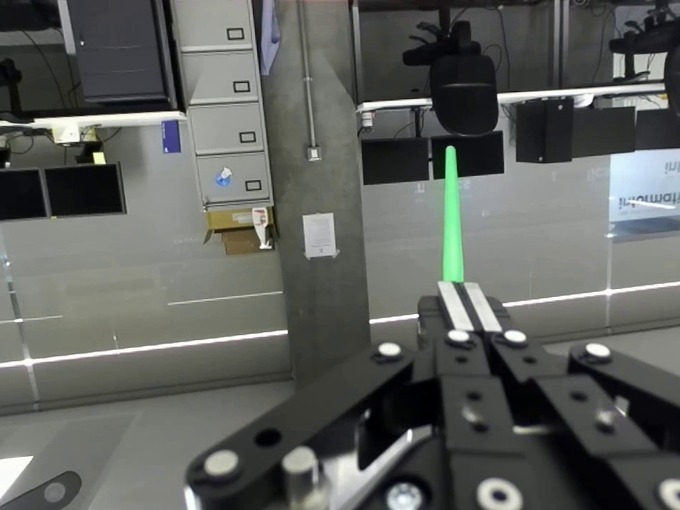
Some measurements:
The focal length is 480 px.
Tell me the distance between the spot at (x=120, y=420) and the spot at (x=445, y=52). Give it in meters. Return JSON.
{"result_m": 3.39}
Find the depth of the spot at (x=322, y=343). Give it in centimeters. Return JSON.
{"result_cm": 355}
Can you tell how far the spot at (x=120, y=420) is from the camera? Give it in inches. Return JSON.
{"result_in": 142}
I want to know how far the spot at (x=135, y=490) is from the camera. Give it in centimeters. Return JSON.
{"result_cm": 277}
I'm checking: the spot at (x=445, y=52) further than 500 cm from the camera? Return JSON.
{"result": false}
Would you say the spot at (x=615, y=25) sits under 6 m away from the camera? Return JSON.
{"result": true}
